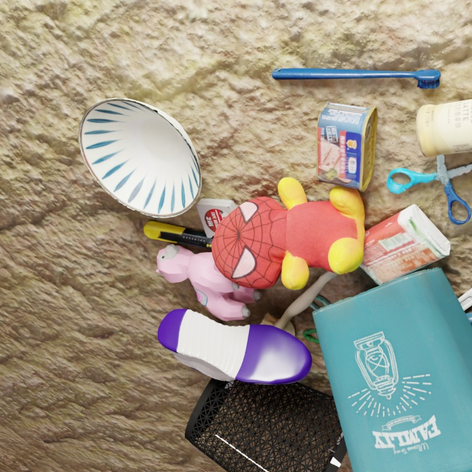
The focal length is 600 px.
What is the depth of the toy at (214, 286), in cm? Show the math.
Endpoints: (160, 249), (248, 316)
Real size ≈ 17.2 cm
Apparent size = √((248 - 160)² + (316 - 249)²) = 111 px
Depth = focal length · real size / apparent size = 600 · 17.2 / 111 = 93.0 cm
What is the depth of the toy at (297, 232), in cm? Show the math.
Endpoints: (213, 235), (365, 234)
Real size ≈ 19.7 cm
Apparent size = √((365 - 213)² + (235 - 234)²) = 152 px
Depth = focal length · real size / apparent size = 600 · 19.7 / 152 = 77.8 cm
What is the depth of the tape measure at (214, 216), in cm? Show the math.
Endpoints: (196, 206), (236, 206)
Real size ≈ 5.9 cm
Apparent size = 236 - 196 = 40 px
Depth = focal length · real size / apparent size = 600 · 5.9 / 40 = 88.5 cm
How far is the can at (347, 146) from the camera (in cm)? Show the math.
Endpoints: (347, 104), (348, 187)
Real size ≈ 9.6 cm
Apparent size = √((348 - 347)² + (187 - 104)²) = 83 px
Depth = focal length · real size / apparent size = 600 · 9.6 / 83 = 69.4 cm
